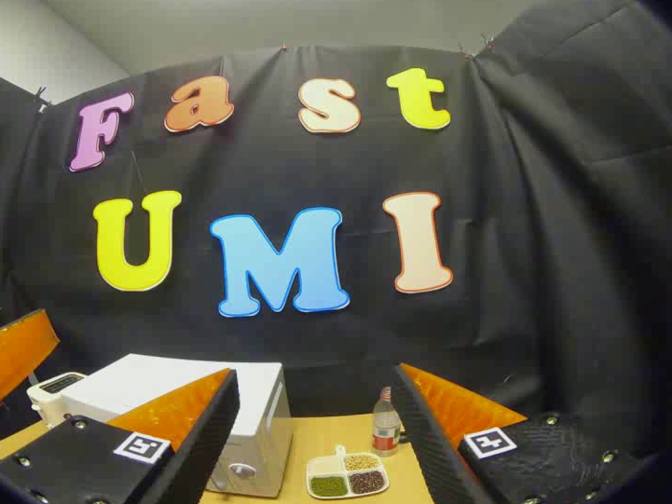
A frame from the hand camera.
In this picture, how far from the camera is the microwave oven at (262, 426)?
[A] 815 mm
[B] 267 mm
[C] 562 mm
[D] 388 mm
D
Compute the depth of the small bottle at (386, 426) in camera coordinates.
[A] 248 mm
[B] 500 mm
B
Which one is farther, camera-wise: the spot at (297, 463) or the spot at (309, 311)?
[A] the spot at (297, 463)
[B] the spot at (309, 311)
B
Estimate how far the small bottle at (386, 426) lies from the microwave oven at (262, 426) in the physical scene.
[A] 259 mm
[B] 372 mm
A
Checking: how far is the spot at (350, 376) from my camera right now?
[A] 474 mm
[B] 185 mm
[C] 759 mm
[D] 297 mm
C
From this vantage point, how far off is the spot at (201, 207)?
[A] 176 mm
[B] 1532 mm
[C] 362 mm
[D] 745 mm
D
